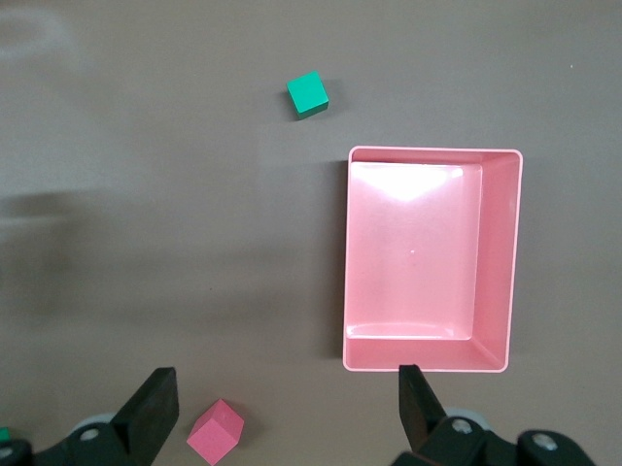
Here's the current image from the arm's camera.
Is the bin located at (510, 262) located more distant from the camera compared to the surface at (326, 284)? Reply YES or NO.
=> NO
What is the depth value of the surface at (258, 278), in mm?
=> The surface at (258, 278) sits about 636 mm away.
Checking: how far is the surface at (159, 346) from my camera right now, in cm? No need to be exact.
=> Depth: 65 cm.
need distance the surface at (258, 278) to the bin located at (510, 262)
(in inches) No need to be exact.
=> They're about 15 in apart.
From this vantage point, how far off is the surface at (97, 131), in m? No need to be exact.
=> Looks like 0.61 m.
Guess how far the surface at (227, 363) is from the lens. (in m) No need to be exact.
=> Roughly 0.65 m.
